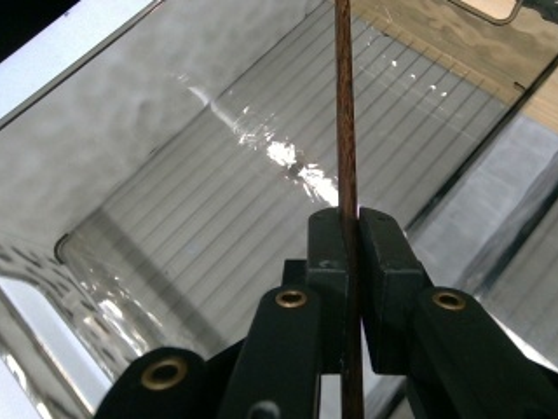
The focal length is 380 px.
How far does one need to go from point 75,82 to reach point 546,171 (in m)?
0.235

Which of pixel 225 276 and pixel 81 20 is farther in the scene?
pixel 81 20

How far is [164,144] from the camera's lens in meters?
0.237

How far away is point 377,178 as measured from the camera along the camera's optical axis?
206 millimetres

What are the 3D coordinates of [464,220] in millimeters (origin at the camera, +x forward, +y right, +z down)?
(190, 97, 6)

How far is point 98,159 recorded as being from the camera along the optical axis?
0.690 feet

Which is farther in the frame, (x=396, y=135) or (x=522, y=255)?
(x=396, y=135)

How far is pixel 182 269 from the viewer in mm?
208

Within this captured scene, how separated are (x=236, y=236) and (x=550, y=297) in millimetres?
160

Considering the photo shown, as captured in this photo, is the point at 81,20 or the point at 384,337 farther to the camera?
the point at 81,20

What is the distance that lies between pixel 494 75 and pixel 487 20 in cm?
3.2

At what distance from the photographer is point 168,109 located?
0.222 m

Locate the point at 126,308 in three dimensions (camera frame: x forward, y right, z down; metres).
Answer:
(0.207, -0.080, 0.052)

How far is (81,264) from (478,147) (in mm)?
231

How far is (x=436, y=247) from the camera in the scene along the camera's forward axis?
18.8cm

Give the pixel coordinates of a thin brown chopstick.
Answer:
[342,105]

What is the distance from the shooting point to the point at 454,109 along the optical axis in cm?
21.2

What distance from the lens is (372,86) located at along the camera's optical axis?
0.226 meters
